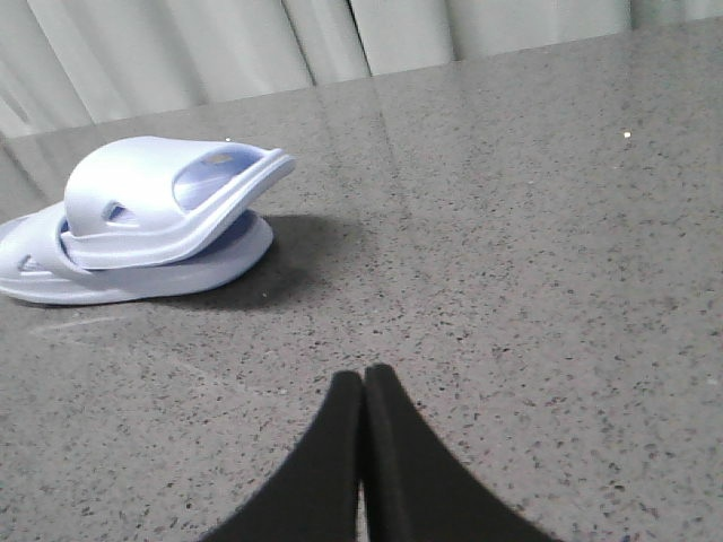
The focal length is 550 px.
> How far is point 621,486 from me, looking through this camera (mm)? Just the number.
188
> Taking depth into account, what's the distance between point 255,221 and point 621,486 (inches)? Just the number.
10.1
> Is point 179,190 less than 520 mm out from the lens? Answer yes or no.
yes
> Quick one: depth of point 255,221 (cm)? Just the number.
36.4
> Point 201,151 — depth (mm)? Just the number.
316
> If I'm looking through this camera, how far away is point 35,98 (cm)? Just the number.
81.8
